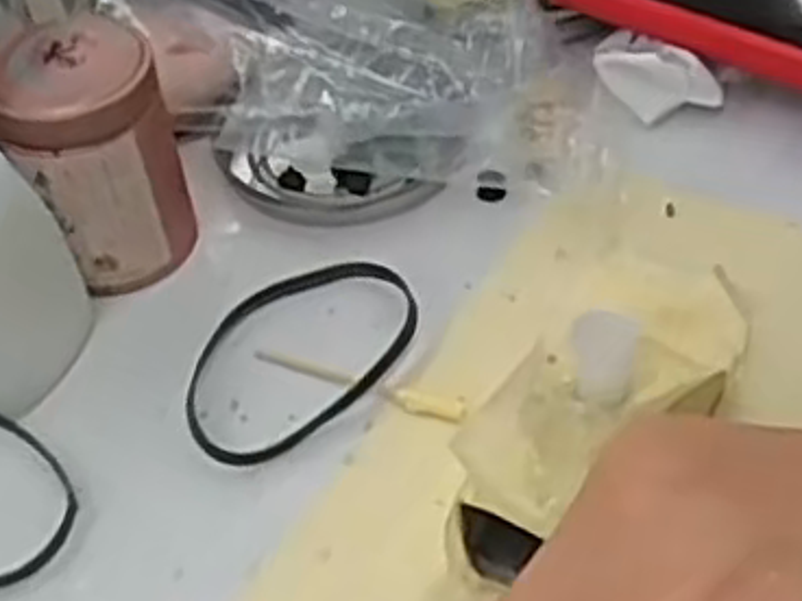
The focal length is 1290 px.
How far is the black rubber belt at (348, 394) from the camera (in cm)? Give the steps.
Endpoints: (189, 432), (403, 278)
Real size ≈ 6.9 cm
Size in the image = √((403 − 189)² + (432 − 278)²) = 264 px
Distance from the camera = focal length × real size ÷ size in the image = 1290 × 6.9 ÷ 264 = 33.7 cm
